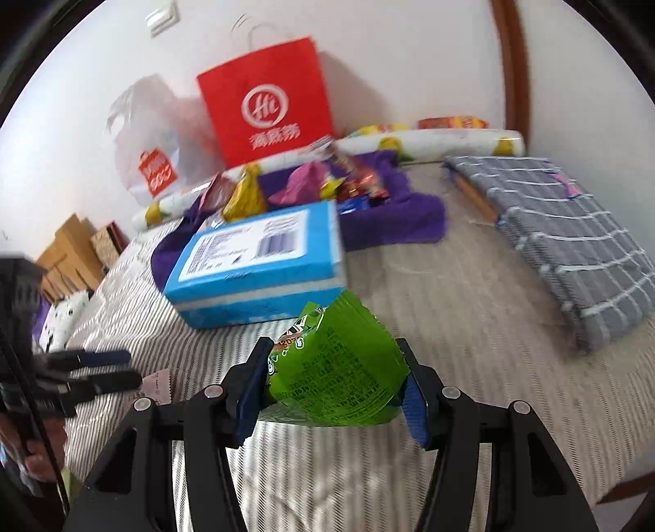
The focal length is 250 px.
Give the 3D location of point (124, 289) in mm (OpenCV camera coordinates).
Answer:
(-349, 19, 317)

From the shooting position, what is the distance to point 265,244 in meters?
0.19

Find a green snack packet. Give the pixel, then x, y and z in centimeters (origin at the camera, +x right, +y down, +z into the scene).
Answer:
(339, 376), at (0.3, 3.4, 8.4)

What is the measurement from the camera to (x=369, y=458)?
4.78 inches

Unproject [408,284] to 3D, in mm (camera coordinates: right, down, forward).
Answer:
(67, 5, 215)

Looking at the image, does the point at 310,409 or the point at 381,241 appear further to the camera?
the point at 381,241

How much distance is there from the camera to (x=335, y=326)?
0.08m

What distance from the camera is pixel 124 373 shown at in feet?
0.42

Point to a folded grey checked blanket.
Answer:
(564,228)

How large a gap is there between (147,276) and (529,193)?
0.57 metres

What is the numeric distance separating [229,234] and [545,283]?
0.30 meters

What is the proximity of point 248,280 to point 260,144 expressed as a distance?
0.37 meters

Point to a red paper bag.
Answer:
[266,102]

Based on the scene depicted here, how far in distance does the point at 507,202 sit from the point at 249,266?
0.856 ft

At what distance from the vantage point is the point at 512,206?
0.21m

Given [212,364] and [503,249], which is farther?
[503,249]

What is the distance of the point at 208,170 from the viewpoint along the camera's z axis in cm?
45.2

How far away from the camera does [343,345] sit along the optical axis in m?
0.08

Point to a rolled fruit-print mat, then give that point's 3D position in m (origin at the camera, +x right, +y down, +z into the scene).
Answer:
(430, 143), at (0.174, -0.238, 0.377)

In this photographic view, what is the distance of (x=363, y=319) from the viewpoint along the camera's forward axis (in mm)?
91
